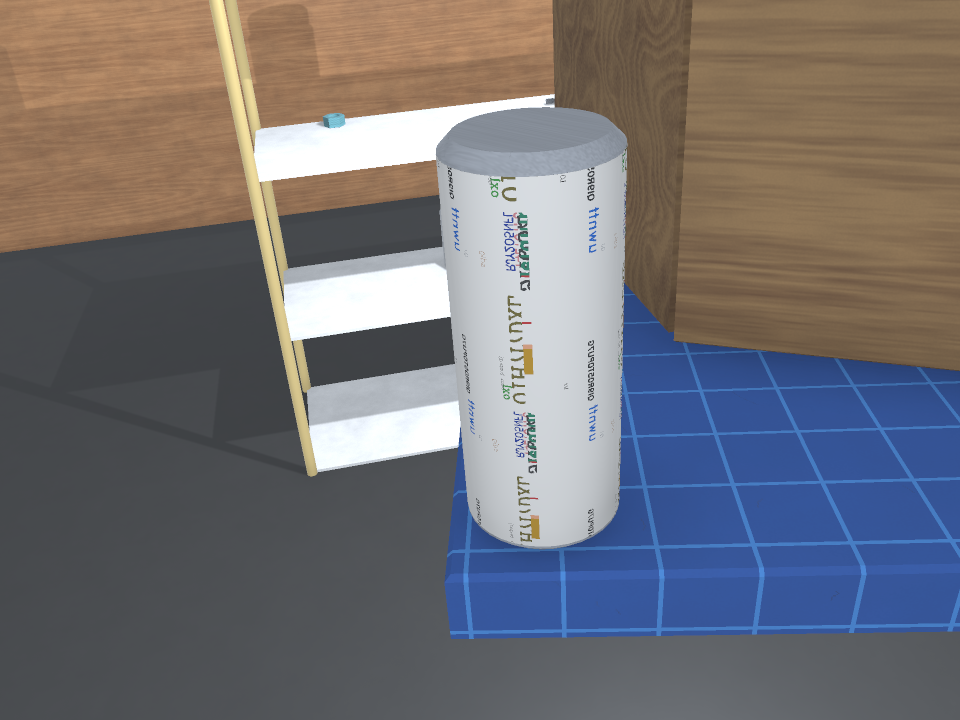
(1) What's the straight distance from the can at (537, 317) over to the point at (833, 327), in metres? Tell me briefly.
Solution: Taking depth into account, the can at (537, 317) and the point at (833, 327) are 0.186 m apart.
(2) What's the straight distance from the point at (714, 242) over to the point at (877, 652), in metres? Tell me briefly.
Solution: Taking depth into account, the point at (714, 242) and the point at (877, 652) are 0.962 m apart.
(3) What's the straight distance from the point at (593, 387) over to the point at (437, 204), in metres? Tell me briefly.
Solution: Taking depth into account, the point at (593, 387) and the point at (437, 204) are 2.488 m apart.
